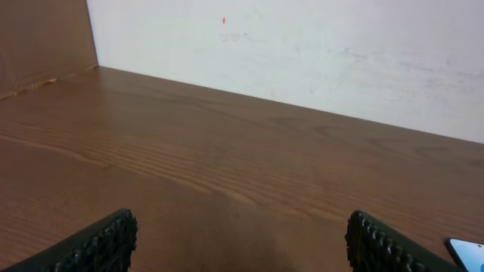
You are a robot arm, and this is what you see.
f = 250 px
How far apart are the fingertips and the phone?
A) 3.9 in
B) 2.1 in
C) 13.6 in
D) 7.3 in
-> C
